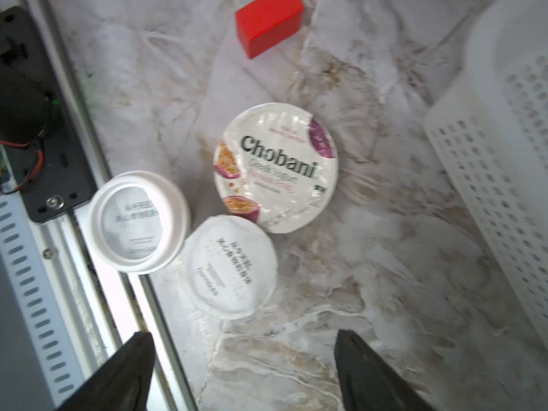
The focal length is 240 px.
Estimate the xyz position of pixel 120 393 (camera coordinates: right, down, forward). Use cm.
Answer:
(-4.6, 5.3, 6.6)

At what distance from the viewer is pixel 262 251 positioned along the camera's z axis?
0.18m

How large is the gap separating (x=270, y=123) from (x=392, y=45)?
0.17 meters

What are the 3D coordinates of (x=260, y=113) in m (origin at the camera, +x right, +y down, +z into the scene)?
(-0.011, -0.067, 0.189)

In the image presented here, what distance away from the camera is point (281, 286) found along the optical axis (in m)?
0.24

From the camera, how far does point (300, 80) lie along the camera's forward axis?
251mm

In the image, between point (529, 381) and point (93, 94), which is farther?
point (529, 381)

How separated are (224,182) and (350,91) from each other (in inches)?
6.38

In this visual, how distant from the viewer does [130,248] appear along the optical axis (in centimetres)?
16.8

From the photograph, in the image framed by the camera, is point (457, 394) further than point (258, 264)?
Yes

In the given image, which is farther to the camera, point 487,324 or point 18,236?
point 487,324

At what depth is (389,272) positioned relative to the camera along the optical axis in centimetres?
25.5

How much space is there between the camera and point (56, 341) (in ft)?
0.72

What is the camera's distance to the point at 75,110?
0.23 meters

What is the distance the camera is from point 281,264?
0.806 ft

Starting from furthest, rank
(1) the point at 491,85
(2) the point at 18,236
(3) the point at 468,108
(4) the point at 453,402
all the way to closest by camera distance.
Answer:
(4) the point at 453,402, (2) the point at 18,236, (3) the point at 468,108, (1) the point at 491,85

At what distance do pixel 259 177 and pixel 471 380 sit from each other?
0.925 ft

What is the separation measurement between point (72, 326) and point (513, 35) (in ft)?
1.34

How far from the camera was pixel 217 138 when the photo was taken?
242 mm

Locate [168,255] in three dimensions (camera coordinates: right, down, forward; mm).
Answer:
(-76, 34, 164)

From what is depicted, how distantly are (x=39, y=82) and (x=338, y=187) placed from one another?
1.034 ft

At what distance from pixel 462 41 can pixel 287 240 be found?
25.6cm

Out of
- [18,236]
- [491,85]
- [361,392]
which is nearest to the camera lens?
[361,392]
